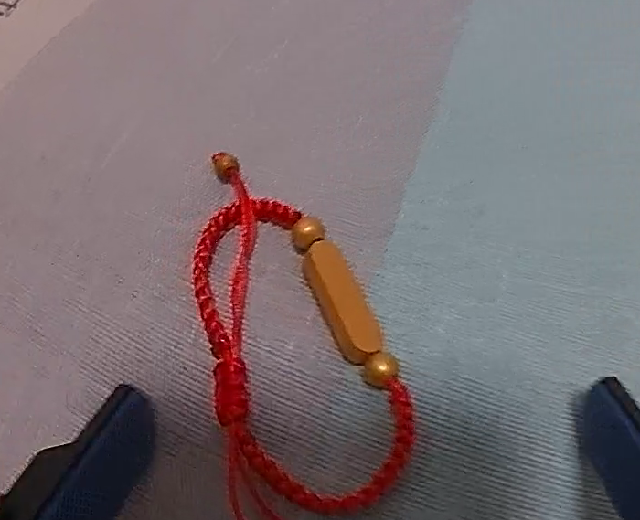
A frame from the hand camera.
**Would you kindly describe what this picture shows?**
A red braided cord bracelet with golden beads and a tan bar lies on a pale lilac and light blue cloth, with dark gripper tips visible at the lower left and right edges.

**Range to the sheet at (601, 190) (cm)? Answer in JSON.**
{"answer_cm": 14.5}

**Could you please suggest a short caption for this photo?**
Braided bracelet on pastel fabric

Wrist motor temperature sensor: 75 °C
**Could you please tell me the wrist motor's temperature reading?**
75 °C

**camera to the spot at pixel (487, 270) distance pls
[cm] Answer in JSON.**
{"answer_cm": 13.4}

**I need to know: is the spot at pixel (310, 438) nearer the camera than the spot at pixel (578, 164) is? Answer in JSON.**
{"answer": true}

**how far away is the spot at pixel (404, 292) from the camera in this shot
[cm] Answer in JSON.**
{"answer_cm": 13.2}

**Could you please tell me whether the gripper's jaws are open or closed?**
The gripper's jaws are open, with a wide gap between them.

